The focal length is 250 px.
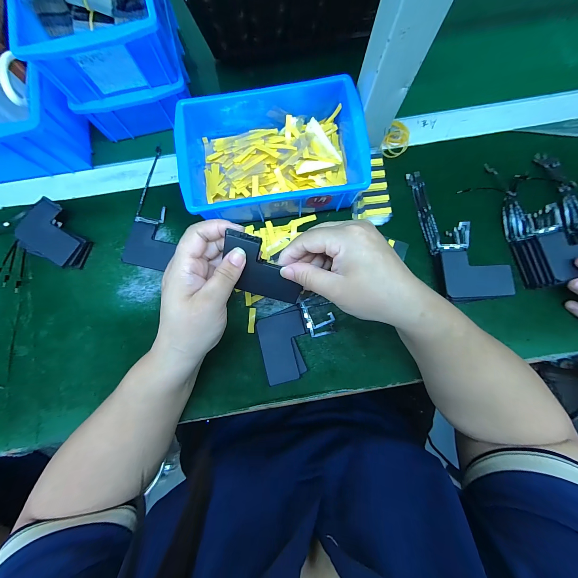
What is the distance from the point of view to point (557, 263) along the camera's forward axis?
0.284 m

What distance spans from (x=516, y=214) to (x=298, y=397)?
1.116ft

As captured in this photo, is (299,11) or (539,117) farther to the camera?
(539,117)

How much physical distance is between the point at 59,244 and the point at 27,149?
0.362 ft

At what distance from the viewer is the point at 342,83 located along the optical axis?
0.921ft

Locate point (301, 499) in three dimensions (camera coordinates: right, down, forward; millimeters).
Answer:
(10, 176, 212)

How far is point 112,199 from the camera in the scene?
0.327m

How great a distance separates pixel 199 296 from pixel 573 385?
1322mm

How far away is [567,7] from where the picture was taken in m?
0.971

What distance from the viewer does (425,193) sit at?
1.072 feet

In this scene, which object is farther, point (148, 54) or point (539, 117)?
point (539, 117)

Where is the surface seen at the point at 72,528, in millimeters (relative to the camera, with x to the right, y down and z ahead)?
(-182, 202, 213)

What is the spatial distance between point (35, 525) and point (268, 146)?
42.8cm

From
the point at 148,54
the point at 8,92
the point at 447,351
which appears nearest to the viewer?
the point at 447,351

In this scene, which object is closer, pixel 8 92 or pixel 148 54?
pixel 148 54

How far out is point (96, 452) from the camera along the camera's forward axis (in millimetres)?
218

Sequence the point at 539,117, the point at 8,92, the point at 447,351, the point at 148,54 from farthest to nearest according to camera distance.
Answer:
the point at 539,117, the point at 8,92, the point at 148,54, the point at 447,351

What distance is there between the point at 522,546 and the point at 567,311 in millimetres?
266

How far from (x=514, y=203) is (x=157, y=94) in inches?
17.37

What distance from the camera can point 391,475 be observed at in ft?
0.730

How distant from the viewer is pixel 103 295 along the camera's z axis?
313 mm

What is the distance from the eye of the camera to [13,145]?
280mm

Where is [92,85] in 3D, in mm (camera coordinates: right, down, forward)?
(-212, -219, 273)
